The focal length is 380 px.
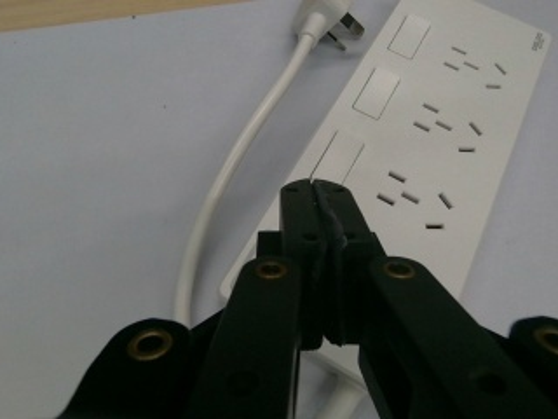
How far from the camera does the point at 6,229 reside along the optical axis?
174 millimetres

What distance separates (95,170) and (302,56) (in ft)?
0.39

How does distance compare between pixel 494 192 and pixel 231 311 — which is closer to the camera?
pixel 231 311

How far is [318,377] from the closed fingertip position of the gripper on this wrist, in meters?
0.08

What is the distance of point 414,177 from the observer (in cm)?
16.9

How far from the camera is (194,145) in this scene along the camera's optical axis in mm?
197

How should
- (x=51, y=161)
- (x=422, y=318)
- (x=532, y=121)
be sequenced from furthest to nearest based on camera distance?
1. (x=532, y=121)
2. (x=51, y=161)
3. (x=422, y=318)

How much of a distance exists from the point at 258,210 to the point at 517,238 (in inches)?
5.12

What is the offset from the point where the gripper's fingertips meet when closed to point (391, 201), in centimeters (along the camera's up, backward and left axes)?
(1.0, -5.1, -3.7)

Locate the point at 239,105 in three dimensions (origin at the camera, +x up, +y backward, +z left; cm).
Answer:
(5.7, -20.9, 2.2)

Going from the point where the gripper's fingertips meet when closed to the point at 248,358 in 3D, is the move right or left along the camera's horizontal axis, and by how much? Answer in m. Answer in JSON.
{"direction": "left", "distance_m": 0.017}

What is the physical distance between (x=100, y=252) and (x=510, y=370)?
16.5 cm

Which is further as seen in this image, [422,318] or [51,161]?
[51,161]

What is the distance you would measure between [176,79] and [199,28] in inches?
1.61

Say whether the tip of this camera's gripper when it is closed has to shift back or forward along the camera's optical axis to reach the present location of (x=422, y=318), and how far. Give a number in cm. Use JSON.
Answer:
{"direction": "back", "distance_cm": 4.9}

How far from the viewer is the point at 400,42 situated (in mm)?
199

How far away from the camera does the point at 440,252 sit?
0.16m

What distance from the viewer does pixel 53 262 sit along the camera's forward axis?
16.9 centimetres

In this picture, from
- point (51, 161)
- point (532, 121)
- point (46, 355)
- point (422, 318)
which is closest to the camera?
point (422, 318)

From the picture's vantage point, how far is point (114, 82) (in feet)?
0.69

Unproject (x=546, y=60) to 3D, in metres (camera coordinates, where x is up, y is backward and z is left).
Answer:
(0.095, -0.236, -0.171)

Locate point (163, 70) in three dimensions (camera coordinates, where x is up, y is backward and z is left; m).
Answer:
(0.079, -0.216, 0.066)

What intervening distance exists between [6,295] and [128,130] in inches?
3.73

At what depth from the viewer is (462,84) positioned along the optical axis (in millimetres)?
191

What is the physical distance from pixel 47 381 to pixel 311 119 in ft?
0.56

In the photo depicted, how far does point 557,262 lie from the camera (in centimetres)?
18.3

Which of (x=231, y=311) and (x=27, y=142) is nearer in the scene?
(x=231, y=311)
